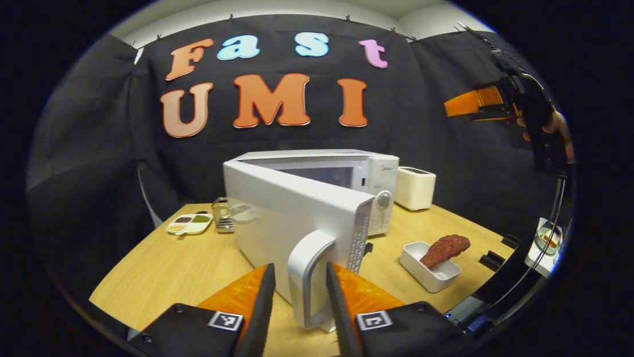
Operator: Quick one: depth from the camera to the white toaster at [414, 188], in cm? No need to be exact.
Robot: 64 cm
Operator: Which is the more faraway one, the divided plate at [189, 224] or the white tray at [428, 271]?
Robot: the divided plate
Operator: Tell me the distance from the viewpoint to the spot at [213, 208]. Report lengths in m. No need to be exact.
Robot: 0.53 m
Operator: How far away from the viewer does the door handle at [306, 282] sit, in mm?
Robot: 128 mm
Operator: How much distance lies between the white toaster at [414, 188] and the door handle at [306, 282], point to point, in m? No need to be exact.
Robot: 0.64 m
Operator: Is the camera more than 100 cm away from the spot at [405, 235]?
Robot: no
